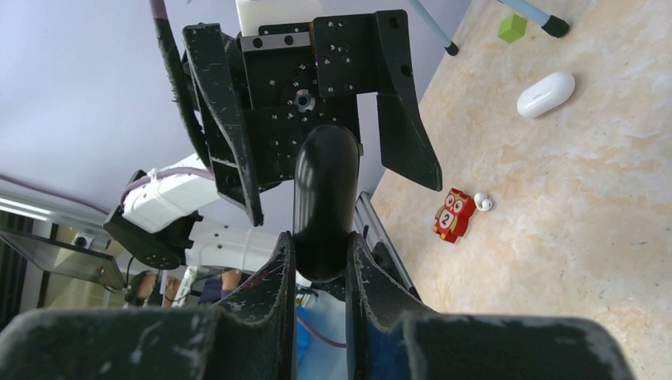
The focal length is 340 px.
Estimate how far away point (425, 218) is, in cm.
57.3
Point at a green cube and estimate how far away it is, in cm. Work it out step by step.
Pixel: (513, 27)
Opposite edges: (500, 23), (524, 34)
Apparent size = √((524 - 500)² + (34 - 23)²) = 26 px
True size ≈ 3.7 cm
Distance from the camera = focal length × true size / apparent size = 340 × 3.7 / 26 = 48.4 cm
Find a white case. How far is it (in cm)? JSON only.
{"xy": [546, 94], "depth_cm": 38.4}
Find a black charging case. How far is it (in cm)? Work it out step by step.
Pixel: (325, 191)
Opposite edges: (318, 282), (330, 125)
Apparent size = √((330 - 318)² + (282 - 125)²) = 157 px
True size ≈ 6.1 cm
Distance from the camera = focal length × true size / apparent size = 340 × 6.1 / 157 = 13.2 cm
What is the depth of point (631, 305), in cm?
26.7
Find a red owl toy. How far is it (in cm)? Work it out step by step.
Pixel: (453, 214)
Opposite edges: (444, 240), (464, 193)
Apparent size = √((464 - 444)² + (240 - 193)²) = 51 px
True size ≈ 7.1 cm
Distance from the camera = focal length × true size / apparent size = 340 × 7.1 / 51 = 47.3 cm
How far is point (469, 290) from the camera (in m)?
0.430
